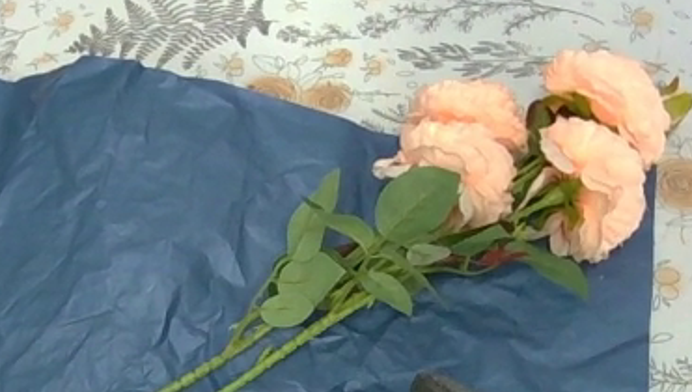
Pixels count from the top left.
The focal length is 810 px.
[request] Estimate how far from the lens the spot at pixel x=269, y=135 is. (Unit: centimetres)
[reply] 50.7
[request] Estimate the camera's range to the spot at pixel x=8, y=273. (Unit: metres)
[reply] 0.458
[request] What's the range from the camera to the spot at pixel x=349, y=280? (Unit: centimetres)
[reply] 44.1
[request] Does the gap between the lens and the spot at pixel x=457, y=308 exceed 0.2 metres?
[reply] Yes.
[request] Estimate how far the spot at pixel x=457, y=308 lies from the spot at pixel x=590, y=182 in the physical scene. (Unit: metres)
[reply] 0.093
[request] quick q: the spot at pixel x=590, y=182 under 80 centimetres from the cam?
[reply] Yes.
